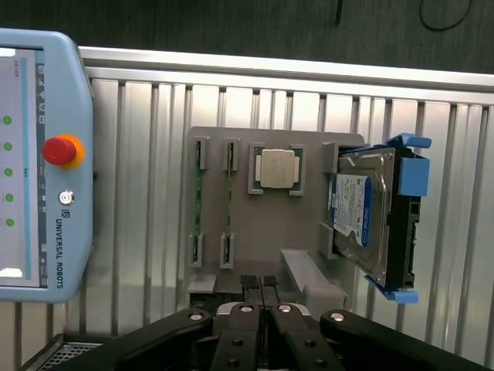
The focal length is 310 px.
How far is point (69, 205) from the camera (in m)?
0.329
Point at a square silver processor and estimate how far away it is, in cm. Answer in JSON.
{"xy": [278, 168], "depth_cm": 34.6}
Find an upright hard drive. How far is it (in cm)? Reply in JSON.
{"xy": [363, 212], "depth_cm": 25.7}
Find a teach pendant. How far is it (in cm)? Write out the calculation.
Position in the image: (38, 170)
Edge pixels: (46, 31), (46, 302)
Size in the image = 302 − 31 = 271 px
Real size ≈ 29.4 cm
Depth = focal length × real size ÷ size in the image = 310 × 29.4 ÷ 271 = 33.6 cm
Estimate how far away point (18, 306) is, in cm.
37.8
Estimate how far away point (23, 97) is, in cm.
32.0
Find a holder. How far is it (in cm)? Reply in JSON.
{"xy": [266, 232], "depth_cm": 36.4}
